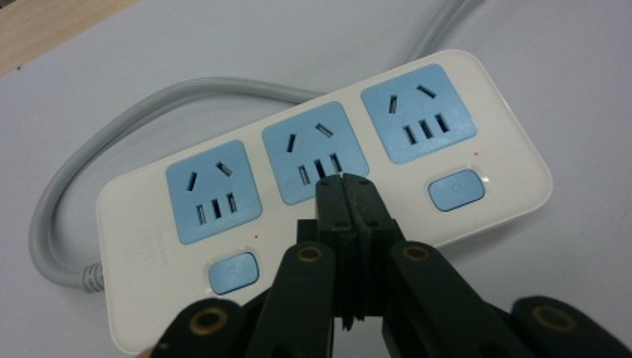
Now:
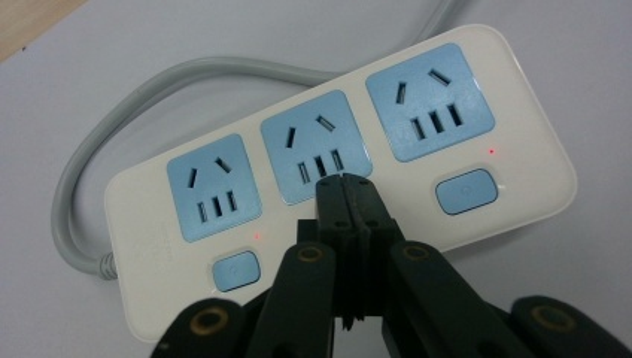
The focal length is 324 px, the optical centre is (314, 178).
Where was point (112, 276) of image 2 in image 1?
[95, 288]
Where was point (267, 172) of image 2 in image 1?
[268, 175]
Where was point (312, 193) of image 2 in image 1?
[312, 193]
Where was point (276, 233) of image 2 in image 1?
[276, 233]
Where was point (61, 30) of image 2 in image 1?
[61, 52]
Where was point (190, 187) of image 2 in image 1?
[189, 190]
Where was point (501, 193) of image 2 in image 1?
[487, 190]
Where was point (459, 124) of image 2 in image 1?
[446, 131]
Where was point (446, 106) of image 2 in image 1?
[433, 116]
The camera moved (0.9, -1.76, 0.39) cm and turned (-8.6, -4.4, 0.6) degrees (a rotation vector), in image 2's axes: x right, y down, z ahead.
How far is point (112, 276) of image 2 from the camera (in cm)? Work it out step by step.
Same point in image 1: (95, 288)
Lens distortion: small
With the camera's turn undone = (95, 288) rotated by (8.6, 4.4, -0.6) degrees = (138, 234)
Disparity in y = 234 - 276 = -42 px
Pixels from centre = 234 - 178 = 56 px
Depth = (focal length * move down - pixels from centre * move ahead) / disparity = (324 * (-1.76) - 56 * 0.39) / (-42) = (-570.24 - 21.84) / (-42) = -592.08 / (-42) = 14.1 cm
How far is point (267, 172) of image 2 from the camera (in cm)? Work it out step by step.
Same point in image 1: (268, 175)
Lens distortion: small
With the camera's turn undone = (268, 175) rotated by (8.6, 4.4, -0.6) degrees = (292, 126)
Disparity in y = 126 - 172 = -46 px
Pixels from centre = 126 - 178 = -52 px
Depth = (focal length * move down - pixels from centre * move ahead) / disparity = (324 * (-1.76) - (-52) * 0.39) / (-46) = (-570.24 - (-20.28)) / (-46) = -549.96 / (-46) = 12.0 cm
